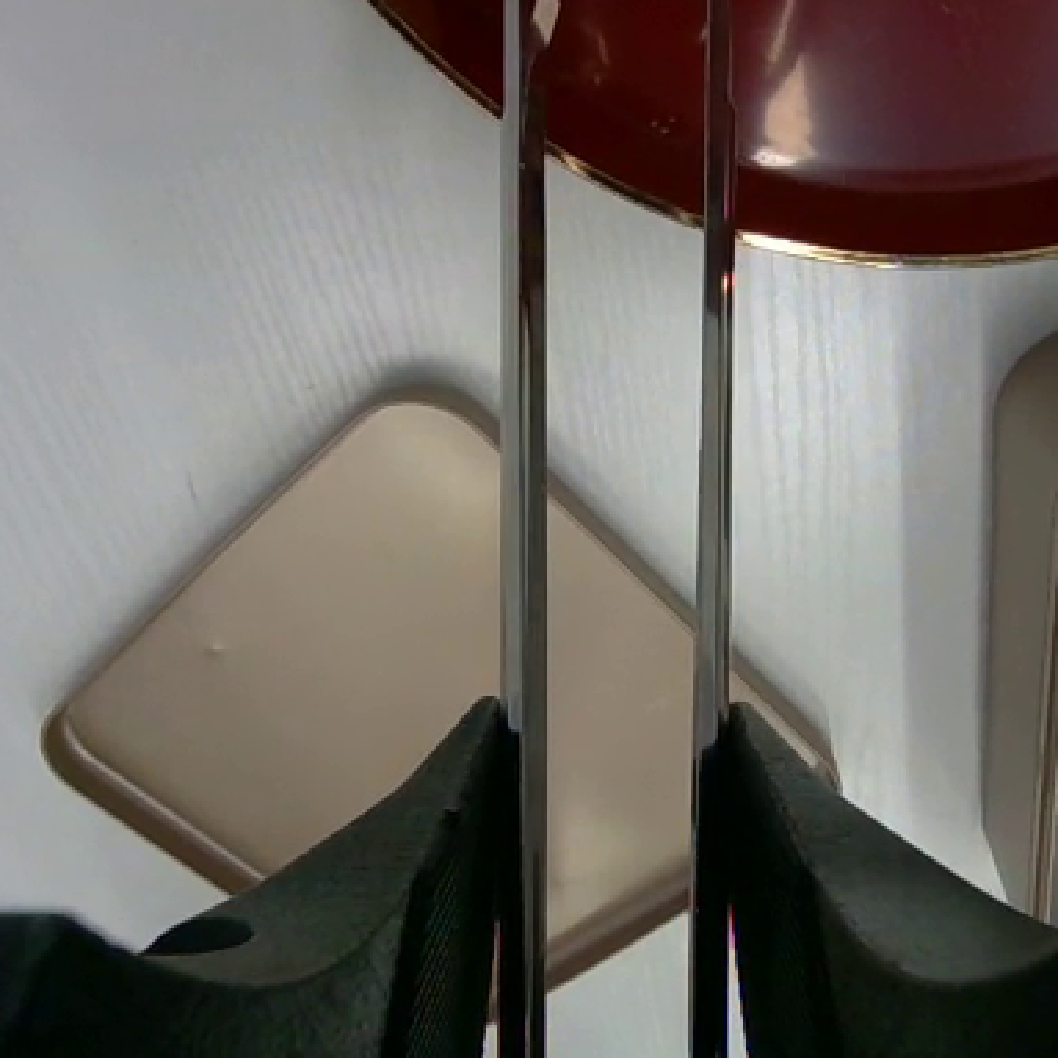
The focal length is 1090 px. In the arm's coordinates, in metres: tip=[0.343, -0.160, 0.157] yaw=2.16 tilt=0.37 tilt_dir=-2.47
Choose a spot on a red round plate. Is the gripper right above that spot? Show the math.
Red round plate: at (962, 87)
Where the gripper would land: (637, 383)
Error right in the image: about 0.070 m
Error up in the image: about 0.070 m
Image right, in the arm's axes = (cos(yaw), sin(yaw)) = (cos(2.16), sin(2.16)) = (-0.556, 0.831)
Image up, in the arm's axes = (-sin(yaw), cos(yaw)) = (-0.831, -0.556)
Move = error right * image right + error up * image up = 0.070 * (-0.556, 0.831) + 0.070 * (-0.831, -0.556) = (-0.097, 0.019) m
Target = tip + move = (0.343, -0.160) + (-0.097, 0.019) = (0.246, -0.141) m
Length of the move = sqrt((-0.097)^2 + 0.019^2) = 0.099 m
Lined up (within 0.02 m)? 0.099 >= 0.02, so no
